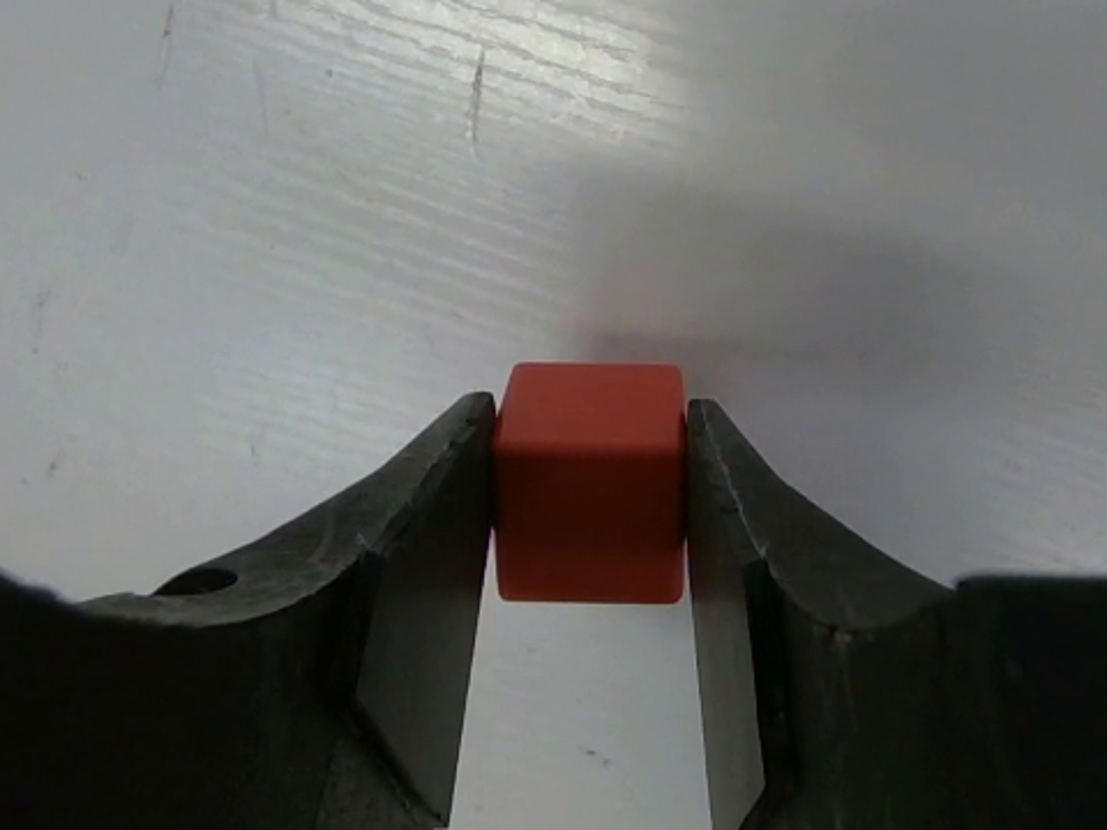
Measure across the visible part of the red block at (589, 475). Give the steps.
Physical size ≈ 3.8 cm
Opposite edges: (589, 365), (589, 600)
Size in pixels = 600 − 365 = 235 px
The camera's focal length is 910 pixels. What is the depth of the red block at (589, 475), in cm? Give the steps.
Depth = focal length × physical size ÷ size in pixels = 910 × 3.8 ÷ 235 = 14.7 cm
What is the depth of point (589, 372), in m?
0.15
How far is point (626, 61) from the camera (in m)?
0.17
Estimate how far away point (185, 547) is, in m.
0.21
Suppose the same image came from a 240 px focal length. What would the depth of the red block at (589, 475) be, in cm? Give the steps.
Depth = focal length × physical size ÷ size in pixels = 240 × 3.8 ÷ 235 = 3.9 cm
